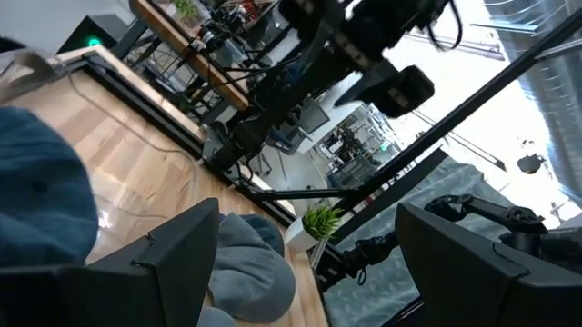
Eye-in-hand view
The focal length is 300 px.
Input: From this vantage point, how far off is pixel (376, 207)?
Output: That's 3.027m.
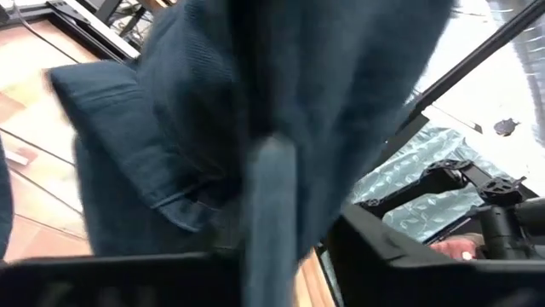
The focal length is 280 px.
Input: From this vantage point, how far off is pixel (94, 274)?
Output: That's 0.034m.
